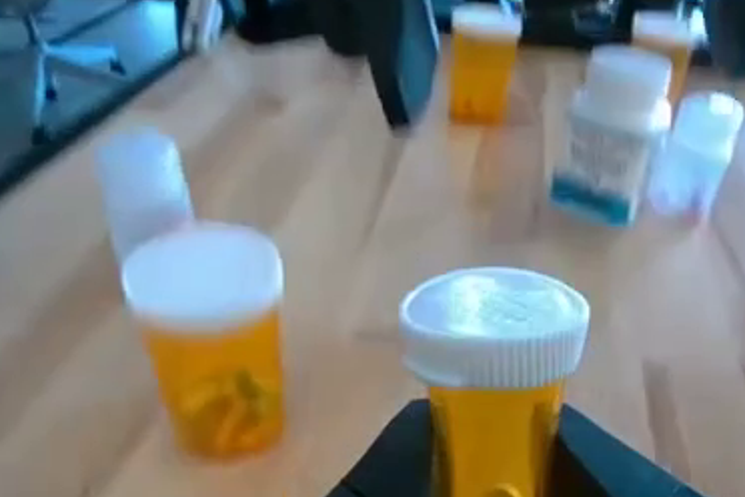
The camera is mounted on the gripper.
Question: Which direction, left or right from the camera's perspective, does the white cap at column 493, row 319 travel if someone pushes it directly away from the white bottle at column 617, row 113?
Answer: left

Question: Going straight to the white cap at column 493, row 319 from the white bottle at column 617, row 113, does the wrist move toward the image's right or left side?
Answer: left

Question: Using the usual image convention with the origin at the top-left corner, which has a smaller row index: the white cap at column 493, row 319 or the white bottle at column 617, row 113?
Answer: the white bottle

Question: If a sonar at the camera pinged, whose echo would come back first, the white bottle at column 617, row 113 or the white cap at column 493, row 319?
Answer: the white cap

